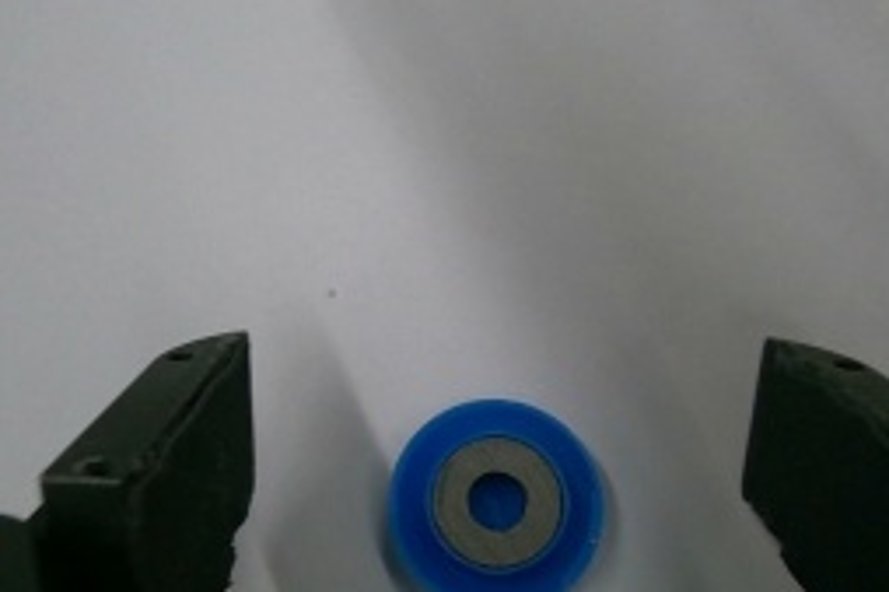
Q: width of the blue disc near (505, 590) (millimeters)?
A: Close to 28 millimeters.
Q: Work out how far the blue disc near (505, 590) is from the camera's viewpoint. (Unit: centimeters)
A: The camera is 9.9 centimeters from the blue disc near (505, 590).
